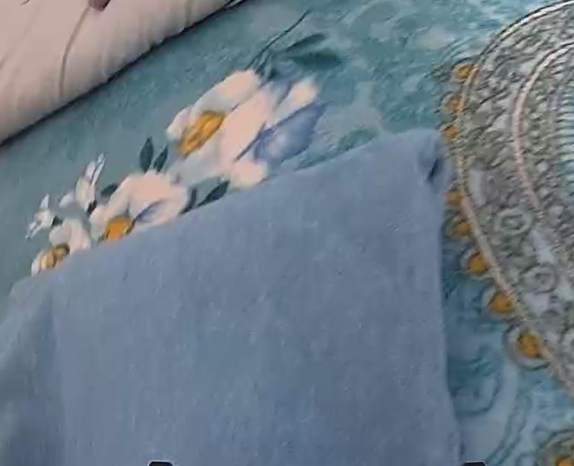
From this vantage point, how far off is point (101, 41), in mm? Its depth is about 336 mm.
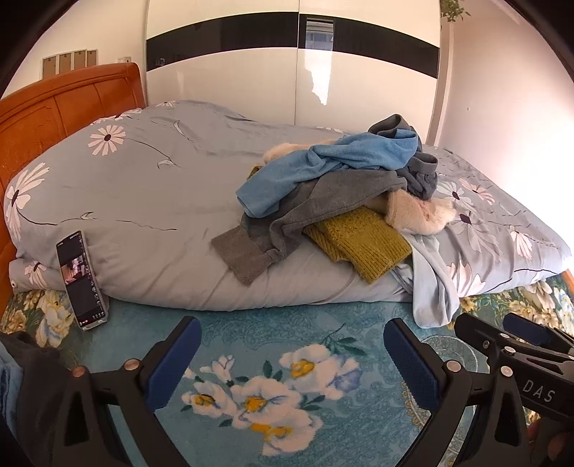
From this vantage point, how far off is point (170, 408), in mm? Its depth is about 193 mm.
